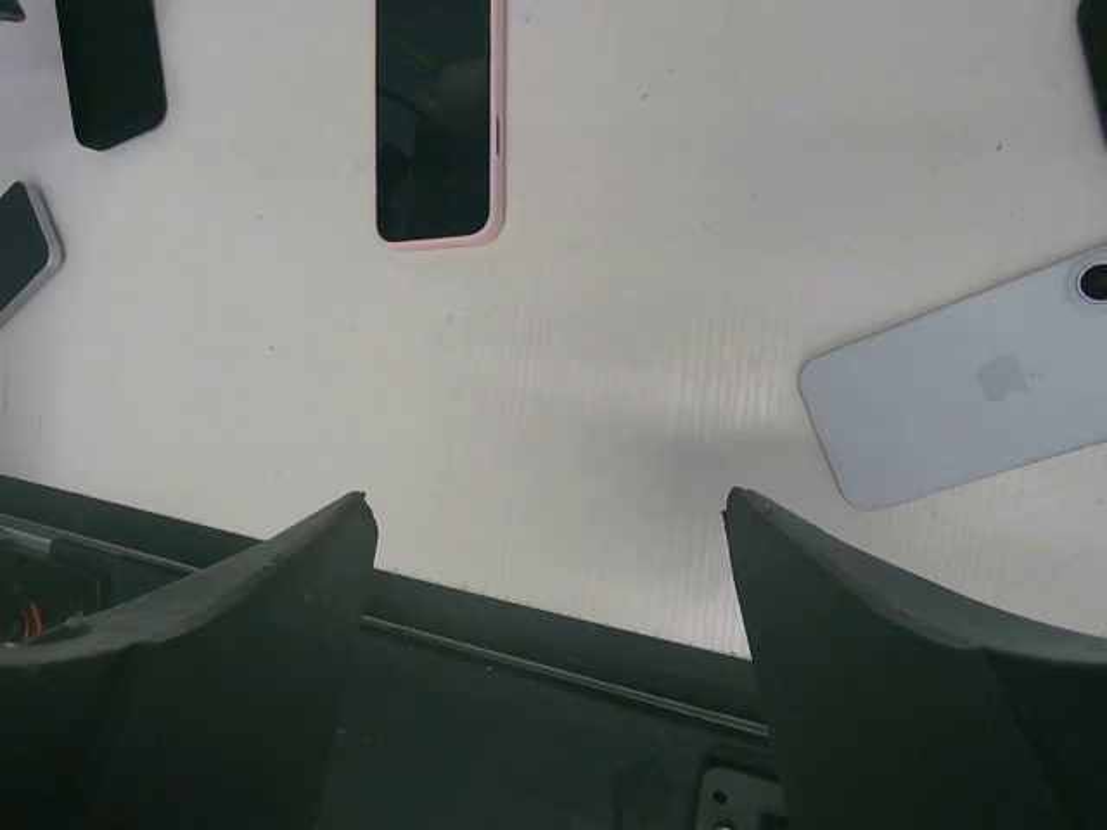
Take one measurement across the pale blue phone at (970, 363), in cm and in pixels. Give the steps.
Actual span ≈ 7.1 cm
Edges: (948, 305), (1011, 469)
Apparent span = √((1011 − 948)² + (469 − 305)²) = 176 px
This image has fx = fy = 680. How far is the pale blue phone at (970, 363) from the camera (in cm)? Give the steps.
Distance from the camera = focal length × actual span ÷ apparent span = 680 × 7.1 ÷ 176 = 27.4 cm
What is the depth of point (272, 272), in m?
0.41
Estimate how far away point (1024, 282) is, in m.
0.26
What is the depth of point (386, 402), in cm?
37.9
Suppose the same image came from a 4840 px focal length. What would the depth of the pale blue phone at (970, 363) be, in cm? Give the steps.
Distance from the camera = focal length × actual span ÷ apparent span = 4840 × 7.1 ÷ 176 = 195.2 cm
